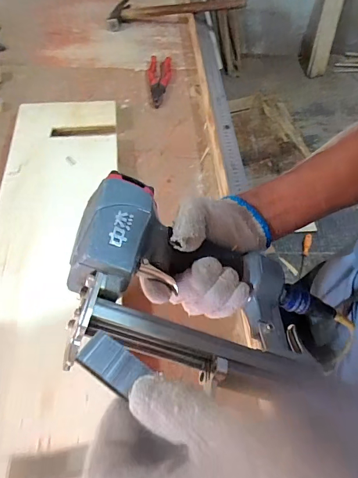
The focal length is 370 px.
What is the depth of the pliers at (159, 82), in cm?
89.3
